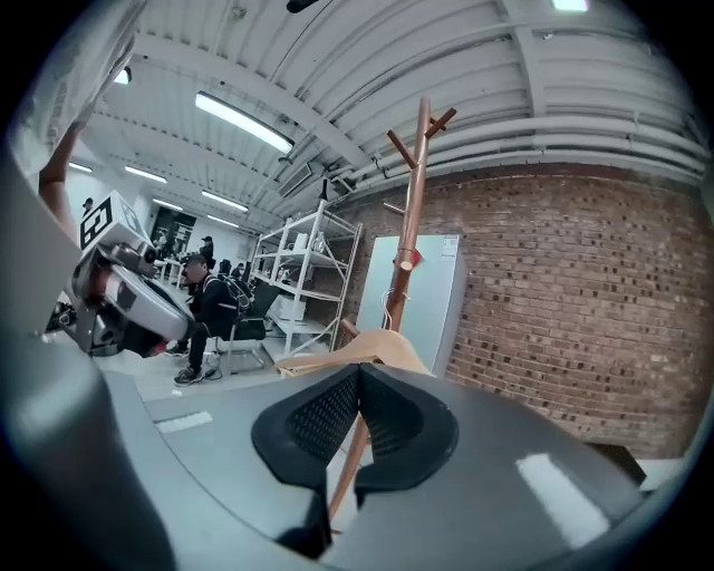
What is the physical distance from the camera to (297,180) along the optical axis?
7.616 ft

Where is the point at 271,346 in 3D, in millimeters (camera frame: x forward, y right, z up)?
(2003, -1167, -856)

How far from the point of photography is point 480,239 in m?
1.17

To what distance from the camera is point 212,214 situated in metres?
3.92

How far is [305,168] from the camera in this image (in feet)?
6.83

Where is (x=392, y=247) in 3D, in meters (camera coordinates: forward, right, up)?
(0.979, 0.193, 0.207)

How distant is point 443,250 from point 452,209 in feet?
3.00

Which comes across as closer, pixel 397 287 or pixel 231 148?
pixel 397 287

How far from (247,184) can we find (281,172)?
126.1cm

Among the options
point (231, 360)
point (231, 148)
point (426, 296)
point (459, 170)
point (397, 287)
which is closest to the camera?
point (397, 287)

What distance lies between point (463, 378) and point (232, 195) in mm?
5894

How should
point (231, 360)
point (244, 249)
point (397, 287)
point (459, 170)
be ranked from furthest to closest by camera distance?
point (244, 249)
point (231, 360)
point (459, 170)
point (397, 287)

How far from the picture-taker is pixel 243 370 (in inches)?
59.39

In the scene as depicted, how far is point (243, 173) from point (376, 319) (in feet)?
11.80

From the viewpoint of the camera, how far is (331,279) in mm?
2383

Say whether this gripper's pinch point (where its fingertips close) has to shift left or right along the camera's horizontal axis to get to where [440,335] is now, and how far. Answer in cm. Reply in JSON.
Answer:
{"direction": "right", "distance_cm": 37.5}

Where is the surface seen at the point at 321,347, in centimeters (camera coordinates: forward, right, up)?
(206.9, -49.0, -85.1)

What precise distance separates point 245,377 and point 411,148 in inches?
110.18

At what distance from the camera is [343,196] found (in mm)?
2402

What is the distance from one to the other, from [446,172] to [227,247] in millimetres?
6071

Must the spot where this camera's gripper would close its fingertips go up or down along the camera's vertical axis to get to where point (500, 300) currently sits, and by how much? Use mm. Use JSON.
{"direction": "down", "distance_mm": 81}

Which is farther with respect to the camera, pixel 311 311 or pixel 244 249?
pixel 244 249

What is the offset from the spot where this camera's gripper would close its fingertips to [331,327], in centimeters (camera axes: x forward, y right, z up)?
(192.7, -33.8, -51.4)

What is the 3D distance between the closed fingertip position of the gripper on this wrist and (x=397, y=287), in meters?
0.17

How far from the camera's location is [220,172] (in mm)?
2590

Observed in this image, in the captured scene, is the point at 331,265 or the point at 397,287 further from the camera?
the point at 331,265

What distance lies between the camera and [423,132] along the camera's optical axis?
0.31m
